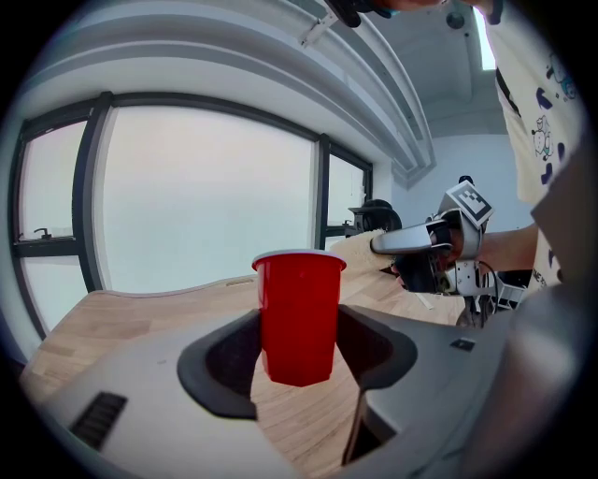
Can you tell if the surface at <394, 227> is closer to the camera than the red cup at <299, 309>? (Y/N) N
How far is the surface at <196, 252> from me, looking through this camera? 750 mm
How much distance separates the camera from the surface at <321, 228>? 1202 mm
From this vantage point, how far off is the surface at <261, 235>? 992 mm
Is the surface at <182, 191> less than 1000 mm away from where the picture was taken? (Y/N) Y
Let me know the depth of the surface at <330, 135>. 1096 mm
